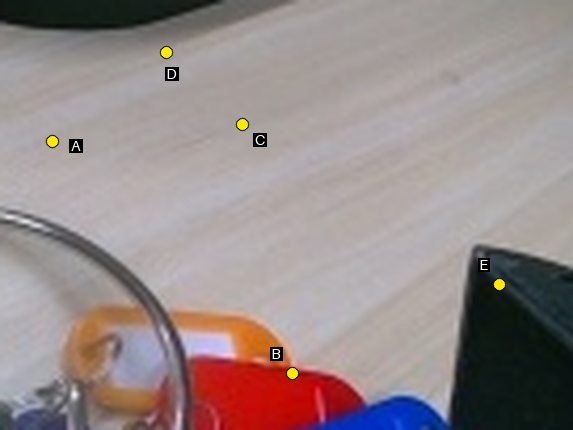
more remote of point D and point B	point D
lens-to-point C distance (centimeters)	24
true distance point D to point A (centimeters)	5
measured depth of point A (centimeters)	20
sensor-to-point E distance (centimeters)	10
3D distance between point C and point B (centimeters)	7
